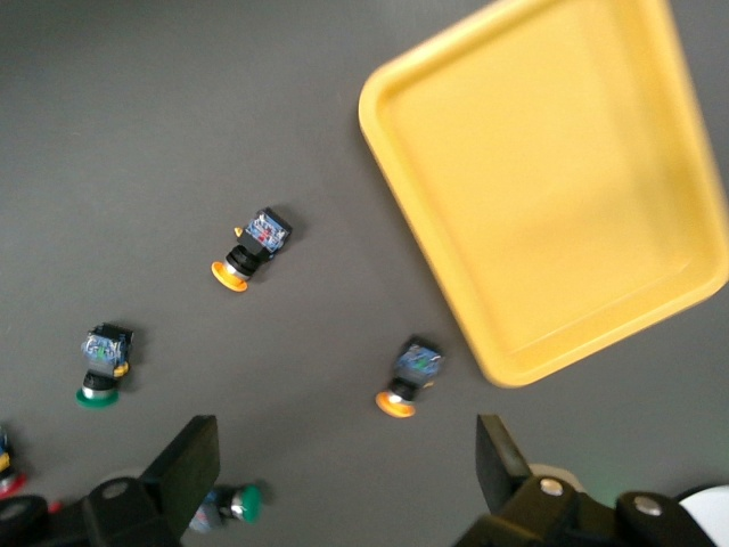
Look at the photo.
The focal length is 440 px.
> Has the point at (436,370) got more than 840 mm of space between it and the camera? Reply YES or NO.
NO.
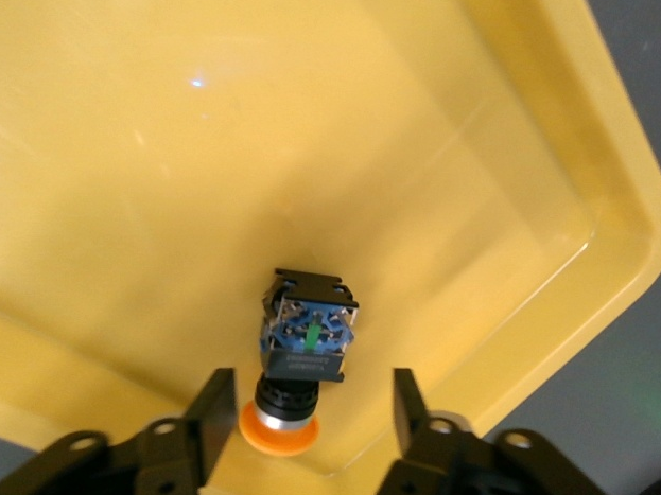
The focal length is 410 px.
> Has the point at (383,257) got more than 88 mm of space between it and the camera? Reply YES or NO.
YES.
